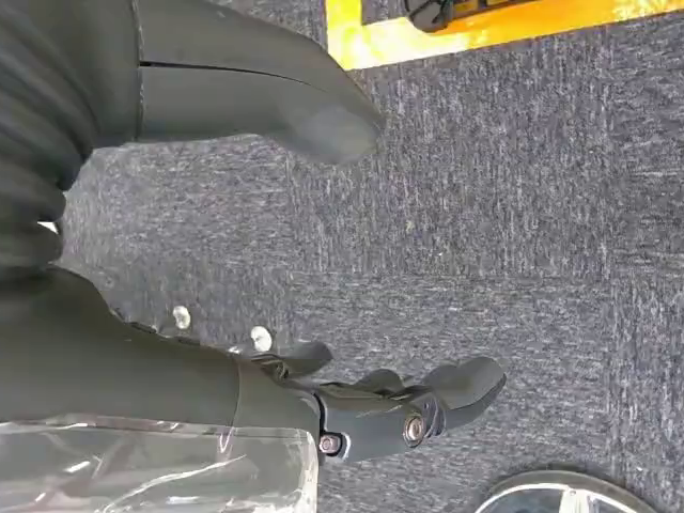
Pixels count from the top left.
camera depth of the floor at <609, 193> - 52cm
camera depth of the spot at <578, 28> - 51cm
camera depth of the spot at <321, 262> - 74cm
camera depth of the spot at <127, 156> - 91cm
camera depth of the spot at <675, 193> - 49cm
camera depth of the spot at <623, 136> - 50cm
